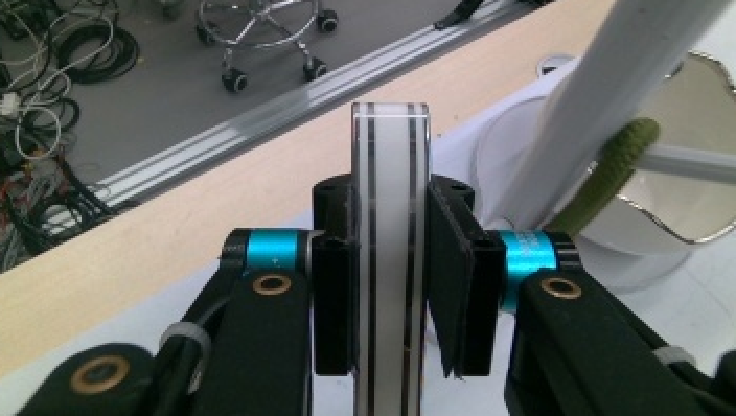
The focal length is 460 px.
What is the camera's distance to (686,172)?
0.124 meters

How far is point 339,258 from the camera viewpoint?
0.081m

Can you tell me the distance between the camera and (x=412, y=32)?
1.375m

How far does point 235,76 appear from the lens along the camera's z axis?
1.197 meters

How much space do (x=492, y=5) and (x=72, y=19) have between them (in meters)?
1.291

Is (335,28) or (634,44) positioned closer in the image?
(634,44)

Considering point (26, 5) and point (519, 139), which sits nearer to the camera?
point (519, 139)

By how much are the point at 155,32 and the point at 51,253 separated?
47.62 inches

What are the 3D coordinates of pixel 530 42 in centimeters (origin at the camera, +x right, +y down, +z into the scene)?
(16.6, -17.0, 46.7)

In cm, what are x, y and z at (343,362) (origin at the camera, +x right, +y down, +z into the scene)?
(-0.5, 2.9, 8.6)

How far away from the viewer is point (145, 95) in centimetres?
120.9

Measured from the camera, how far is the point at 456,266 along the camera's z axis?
3.19 inches

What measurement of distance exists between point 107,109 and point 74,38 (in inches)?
11.81

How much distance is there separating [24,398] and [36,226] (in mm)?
896

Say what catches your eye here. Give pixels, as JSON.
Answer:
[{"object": "clear flat tag", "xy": [387, 256]}]

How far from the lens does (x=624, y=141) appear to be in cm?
12.9

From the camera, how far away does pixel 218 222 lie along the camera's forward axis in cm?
34.9

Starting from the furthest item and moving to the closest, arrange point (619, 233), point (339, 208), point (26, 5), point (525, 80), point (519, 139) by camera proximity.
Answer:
point (26, 5), point (525, 80), point (519, 139), point (619, 233), point (339, 208)
